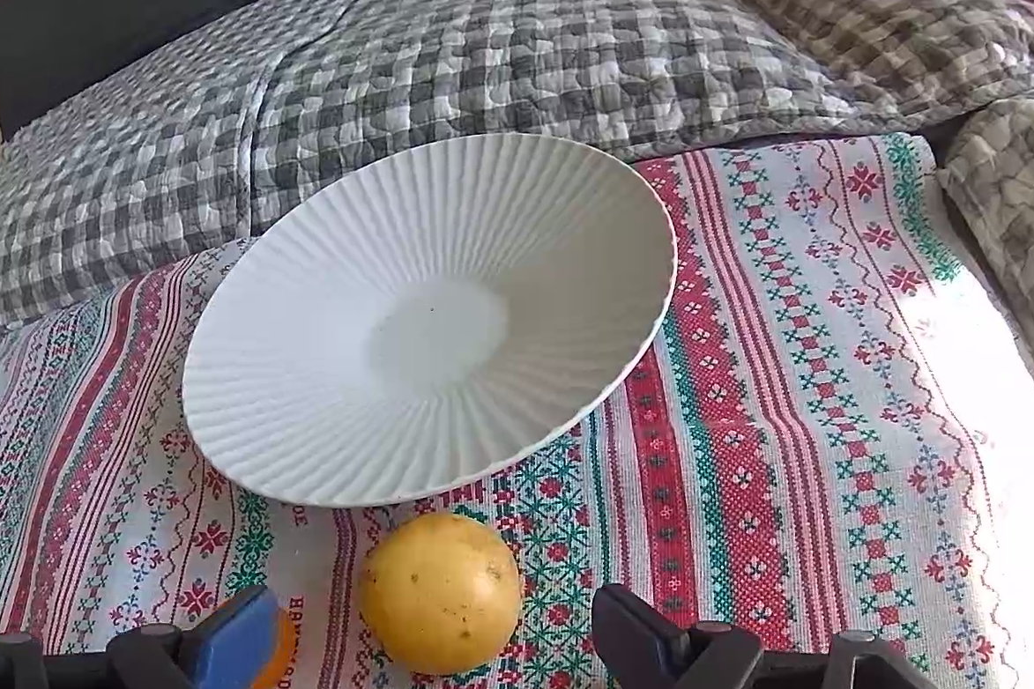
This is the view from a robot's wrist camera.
The estimated depth of the round yellow speckled fruit @ column 439, row 586 from the camera is 18.5 centimeters.
Comparing the patterned cloth @ column 807, row 463 with the ribbed white ceramic plate @ column 439, row 312, the object at greater depth is the ribbed white ceramic plate.
Measured across, the round yellow speckled fruit @ column 439, row 586 comes to 4.8 centimeters.
